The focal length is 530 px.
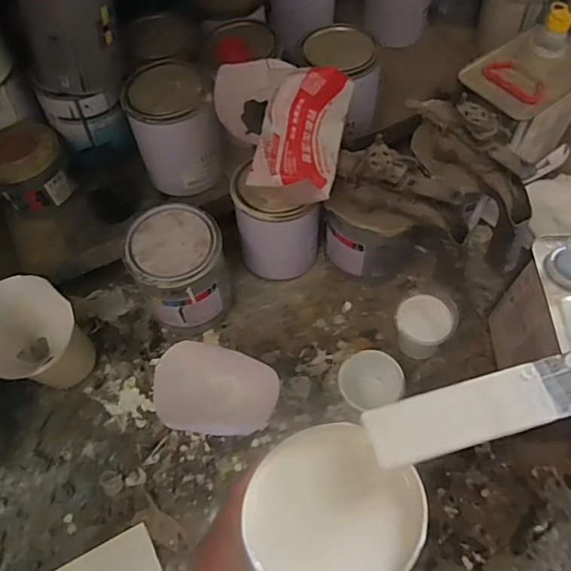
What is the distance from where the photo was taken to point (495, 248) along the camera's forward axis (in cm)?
64.7

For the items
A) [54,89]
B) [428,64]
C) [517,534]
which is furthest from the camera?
[428,64]

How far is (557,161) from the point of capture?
71.0 cm

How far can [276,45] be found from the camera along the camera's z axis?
0.675m

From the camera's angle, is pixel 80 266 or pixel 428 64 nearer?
pixel 80 266

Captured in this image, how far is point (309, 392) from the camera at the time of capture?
0.636 metres

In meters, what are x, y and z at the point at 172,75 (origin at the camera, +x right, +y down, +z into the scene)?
(-0.137, -0.253, 0.643)

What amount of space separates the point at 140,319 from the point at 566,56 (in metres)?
0.653

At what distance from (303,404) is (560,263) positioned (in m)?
0.316

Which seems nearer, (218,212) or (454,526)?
(454,526)

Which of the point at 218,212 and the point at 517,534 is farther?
the point at 218,212

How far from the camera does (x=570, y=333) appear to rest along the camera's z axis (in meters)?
0.526

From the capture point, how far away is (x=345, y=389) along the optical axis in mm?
600

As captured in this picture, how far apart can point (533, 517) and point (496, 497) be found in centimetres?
4.1

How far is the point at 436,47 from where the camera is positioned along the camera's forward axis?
873 mm

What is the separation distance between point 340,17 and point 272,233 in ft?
1.573

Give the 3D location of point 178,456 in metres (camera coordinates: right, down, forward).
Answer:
(-0.121, 0.195, 0.605)

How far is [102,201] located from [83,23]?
218mm

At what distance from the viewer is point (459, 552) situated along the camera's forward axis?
1.826 ft

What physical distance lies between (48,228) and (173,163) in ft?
0.588

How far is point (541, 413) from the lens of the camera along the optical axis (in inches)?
11.16

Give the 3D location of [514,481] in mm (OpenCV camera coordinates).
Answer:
(252, 216, 585)

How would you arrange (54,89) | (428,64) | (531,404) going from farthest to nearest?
(428,64), (54,89), (531,404)
